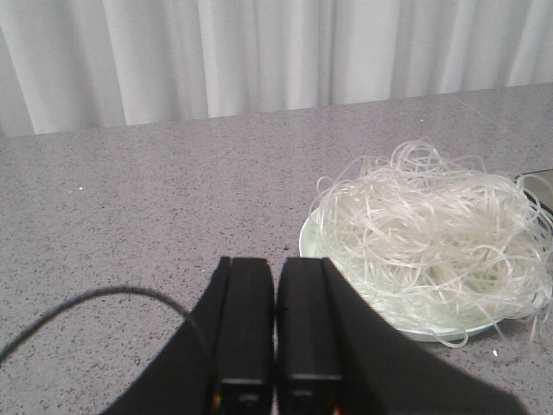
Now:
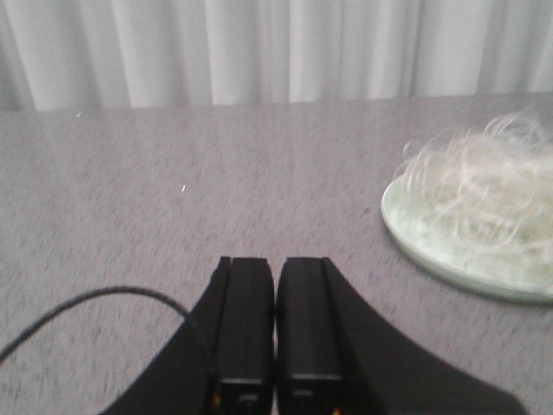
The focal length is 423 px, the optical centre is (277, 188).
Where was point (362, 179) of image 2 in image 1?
[282, 208]
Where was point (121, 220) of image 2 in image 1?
[25, 285]
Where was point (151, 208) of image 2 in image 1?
[59, 265]
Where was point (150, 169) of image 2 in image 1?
[58, 213]
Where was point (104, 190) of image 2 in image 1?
[6, 246]
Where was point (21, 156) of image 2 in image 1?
out of view
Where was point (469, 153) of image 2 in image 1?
[374, 192]
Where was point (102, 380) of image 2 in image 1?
out of view
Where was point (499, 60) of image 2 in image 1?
[410, 64]
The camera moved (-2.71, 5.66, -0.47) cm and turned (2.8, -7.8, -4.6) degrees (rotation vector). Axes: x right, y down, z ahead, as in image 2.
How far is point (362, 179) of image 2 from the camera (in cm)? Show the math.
Same point in image 1: (282, 208)
Lens distortion: small
Corrected for the turn = (282, 208) rotated by (-2.8, 7.8, 4.6) degrees = (338, 232)
Parallax in y = 232 − 179 = 53 px
Pixels from centre = 232 − 188 = 44 px
Depth = (focal length × move down − pixels from centre × move ahead) ÷ parallax = (423 × 5.66 − 44 × (-0.47)) ÷ 53 = (2394.18 − (-20.68)) ÷ 53 = 2414.86 ÷ 53 = 45.6 cm
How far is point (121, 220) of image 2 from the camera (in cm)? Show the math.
Same point in image 1: (25, 285)
Lens distortion: small
Corrected for the turn = (25, 285) rotated by (-2.8, 7.8, 4.6) degrees = (88, 282)
Parallax in y = 282 − 220 = 62 px
Pixels from centre = 282 − 188 = 94 px
Depth = (focal length × move down − pixels from centre × move ahead) ÷ parallax = (423 × 5.66 − 94 × (-0.47)) ÷ 62 = (2394.18 − (-44.18)) ÷ 62 = 2438.36 ÷ 62 = 39.3 cm
